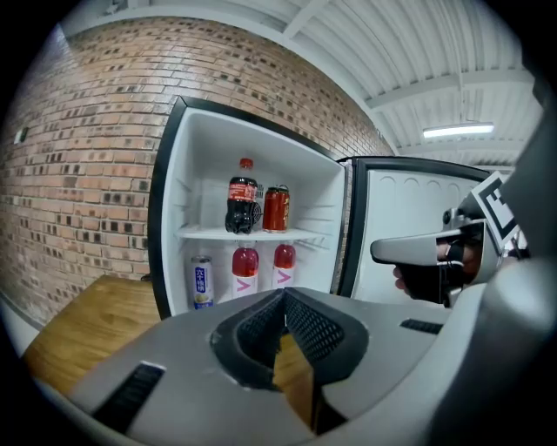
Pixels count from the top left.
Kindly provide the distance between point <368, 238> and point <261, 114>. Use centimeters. 76.7 cm
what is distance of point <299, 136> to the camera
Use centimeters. 24.7 cm
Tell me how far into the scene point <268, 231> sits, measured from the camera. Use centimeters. 32.5 cm
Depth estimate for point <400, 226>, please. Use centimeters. 24.2 cm
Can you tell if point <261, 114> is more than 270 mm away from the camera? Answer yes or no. yes
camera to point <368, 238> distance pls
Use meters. 0.278 m
